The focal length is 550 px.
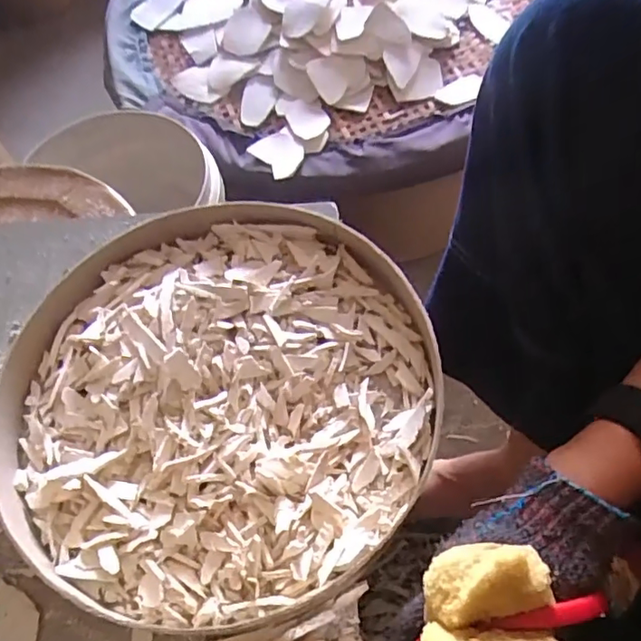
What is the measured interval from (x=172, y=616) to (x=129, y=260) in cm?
27.2

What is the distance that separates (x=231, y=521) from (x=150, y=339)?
0.139 m

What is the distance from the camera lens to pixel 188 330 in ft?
1.344

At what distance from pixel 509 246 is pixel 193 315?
0.233 metres

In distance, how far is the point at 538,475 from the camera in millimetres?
287

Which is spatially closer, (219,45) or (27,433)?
(27,433)

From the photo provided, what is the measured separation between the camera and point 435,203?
2.976ft

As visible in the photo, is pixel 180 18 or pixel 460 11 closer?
pixel 460 11

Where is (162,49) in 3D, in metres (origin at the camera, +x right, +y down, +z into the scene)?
(-0.270, -0.462, 1.002)

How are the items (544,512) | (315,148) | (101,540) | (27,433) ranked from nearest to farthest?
(544,512)
(101,540)
(27,433)
(315,148)

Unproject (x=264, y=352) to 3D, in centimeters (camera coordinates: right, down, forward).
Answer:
(-4.0, 2.5, 40.5)

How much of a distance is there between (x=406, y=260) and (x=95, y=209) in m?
0.655

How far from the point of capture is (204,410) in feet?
1.259

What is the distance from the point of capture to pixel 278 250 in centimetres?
45.3

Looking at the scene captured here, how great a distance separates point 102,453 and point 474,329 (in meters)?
0.298

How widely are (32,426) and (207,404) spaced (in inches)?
5.24

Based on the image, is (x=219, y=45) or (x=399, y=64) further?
(x=219, y=45)

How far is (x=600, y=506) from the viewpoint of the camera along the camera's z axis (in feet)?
0.858

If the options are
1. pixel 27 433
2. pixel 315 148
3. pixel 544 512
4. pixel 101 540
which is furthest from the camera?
pixel 315 148

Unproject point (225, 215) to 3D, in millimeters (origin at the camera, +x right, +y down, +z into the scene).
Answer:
(-75, -82, 457)

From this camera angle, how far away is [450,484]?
491 millimetres

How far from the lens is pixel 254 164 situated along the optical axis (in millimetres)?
855

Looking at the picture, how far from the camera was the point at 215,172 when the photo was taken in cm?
83.3
